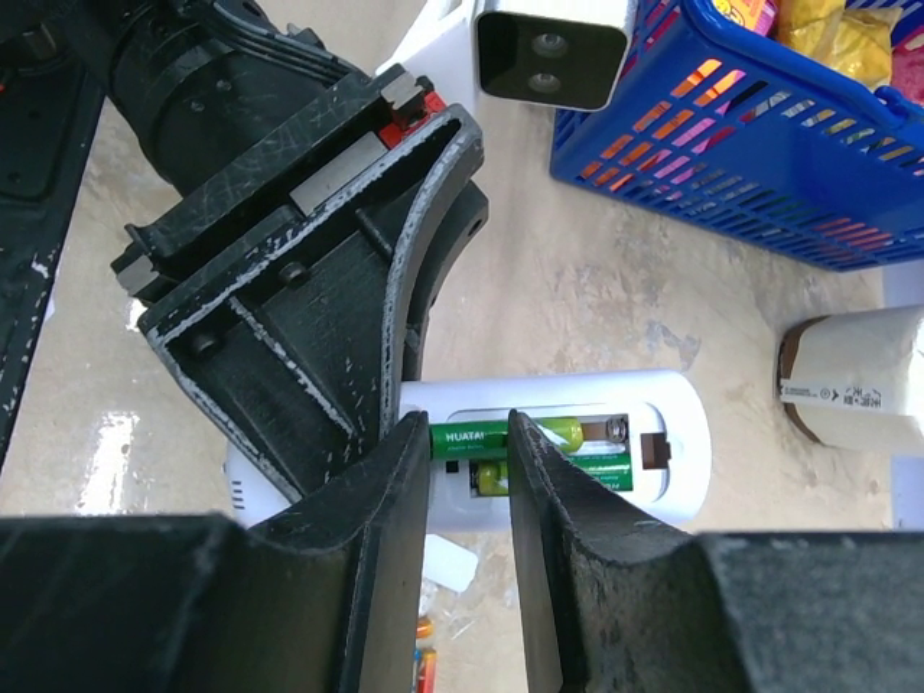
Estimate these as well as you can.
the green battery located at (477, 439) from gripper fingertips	0.7 centimeters
